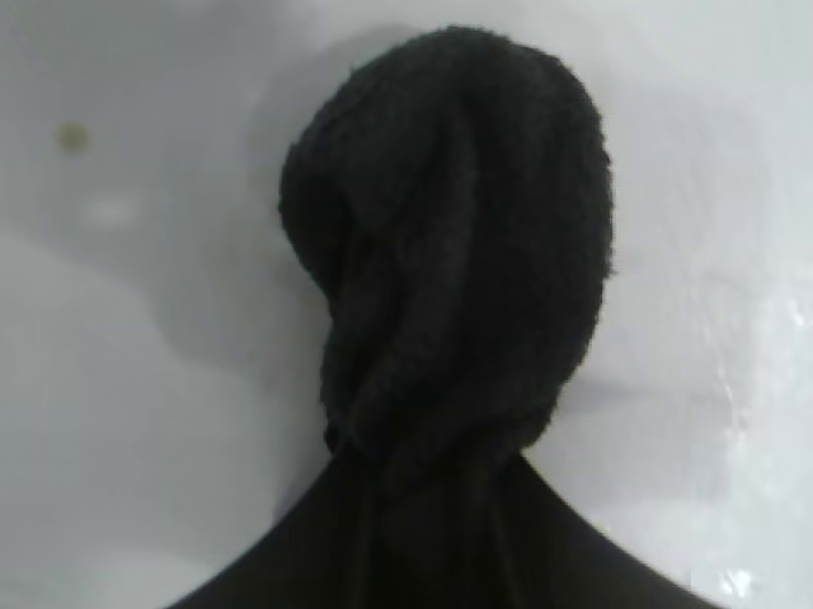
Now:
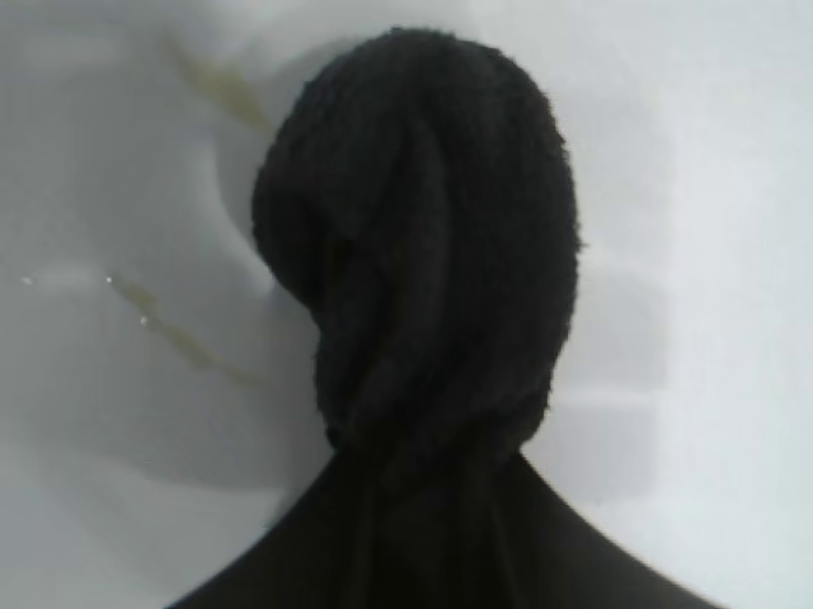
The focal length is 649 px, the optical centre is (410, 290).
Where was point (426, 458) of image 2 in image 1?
moved
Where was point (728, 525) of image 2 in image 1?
out of view
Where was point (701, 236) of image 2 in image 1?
out of view
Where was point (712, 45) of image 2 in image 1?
out of view
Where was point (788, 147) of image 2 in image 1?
out of view
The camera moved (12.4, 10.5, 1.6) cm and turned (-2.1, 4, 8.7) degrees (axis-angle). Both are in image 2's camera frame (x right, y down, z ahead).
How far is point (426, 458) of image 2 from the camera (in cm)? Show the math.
Match in image 1: it moved, so can't triangulate
Depth by eye: about 9.1 cm
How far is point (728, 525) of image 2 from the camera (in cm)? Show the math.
Match in image 1: out of view, so can't triangulate
Depth by eye: about 16.2 cm
